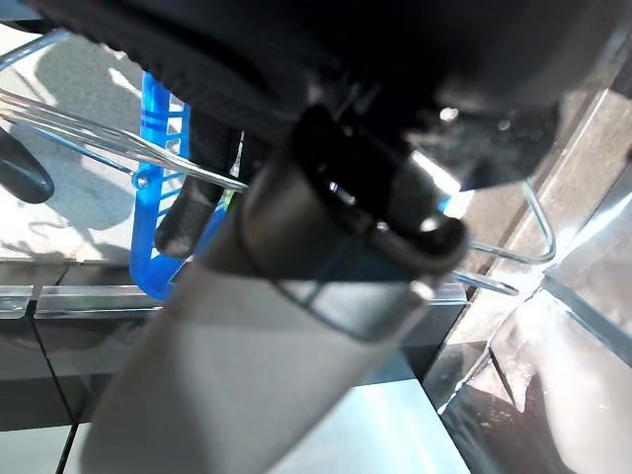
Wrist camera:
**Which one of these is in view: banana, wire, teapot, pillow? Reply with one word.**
Wire

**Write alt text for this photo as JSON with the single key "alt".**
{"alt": "Close-up of a grey and black cylindrical object, with metal wires and a bright blue plastic item behind it"}

**If I'm looking through this camera, how far away is point (48, 435)?**
around 509 mm

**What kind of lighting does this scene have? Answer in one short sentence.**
Bright light falls on parts of the scene and leaves strong shadows elsewhere.

**What's the camera's distance to the point located at (148, 179)?**
around 230 mm

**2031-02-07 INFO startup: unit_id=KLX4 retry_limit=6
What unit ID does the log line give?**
KLX4

**Report the depth value at point (108, 189).**
around 456 mm

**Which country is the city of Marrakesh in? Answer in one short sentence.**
Marrakesh is in Morocco.

